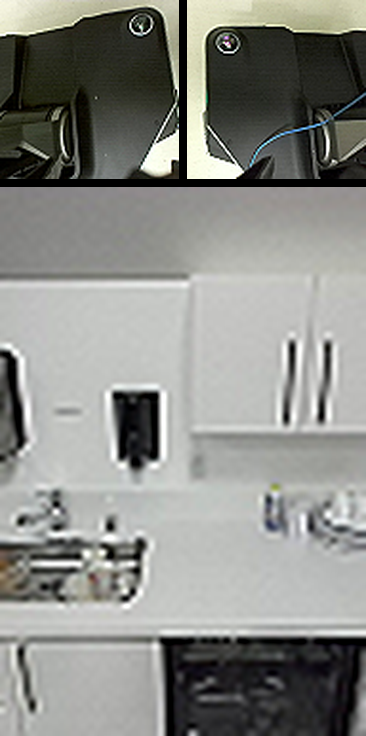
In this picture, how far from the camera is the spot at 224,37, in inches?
17.2
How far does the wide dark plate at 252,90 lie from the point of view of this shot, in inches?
16.8
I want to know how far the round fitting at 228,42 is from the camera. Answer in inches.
17.1
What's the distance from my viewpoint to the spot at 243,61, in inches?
17.4
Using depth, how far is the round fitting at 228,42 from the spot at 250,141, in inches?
9.5
